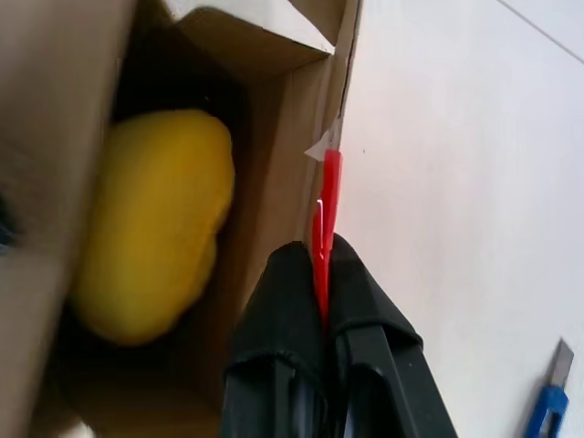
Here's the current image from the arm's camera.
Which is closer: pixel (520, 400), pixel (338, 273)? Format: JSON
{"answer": "pixel (338, 273)"}
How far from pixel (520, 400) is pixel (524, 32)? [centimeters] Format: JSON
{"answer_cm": 24.9}
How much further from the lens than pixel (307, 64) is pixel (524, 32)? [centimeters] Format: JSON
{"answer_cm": 13.3}
